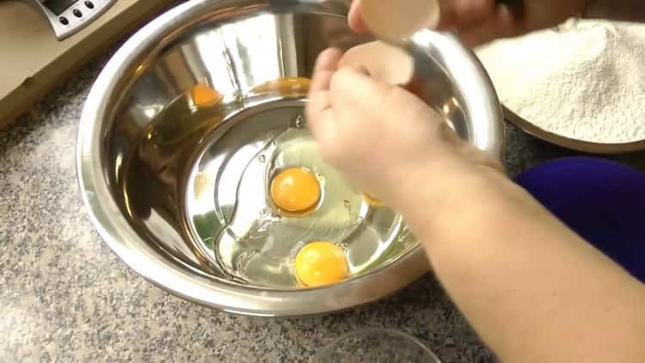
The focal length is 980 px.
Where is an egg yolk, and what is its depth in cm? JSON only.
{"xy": [321, 264], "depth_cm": 69.4}
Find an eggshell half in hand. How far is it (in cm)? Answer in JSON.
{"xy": [381, 62], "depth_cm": 62.6}
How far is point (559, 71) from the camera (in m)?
0.779
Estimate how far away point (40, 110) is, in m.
0.806
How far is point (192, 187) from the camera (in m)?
0.756
